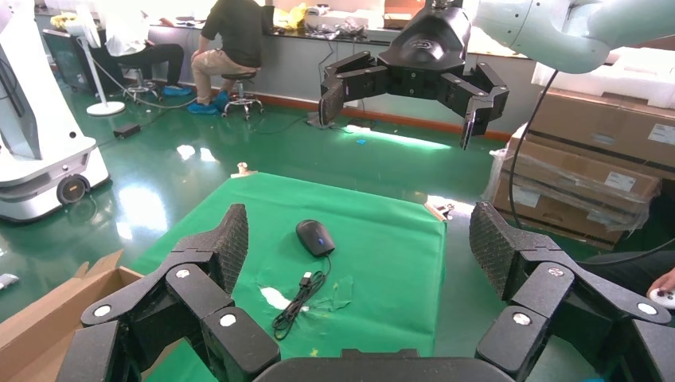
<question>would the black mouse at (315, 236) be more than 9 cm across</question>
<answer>No.</answer>
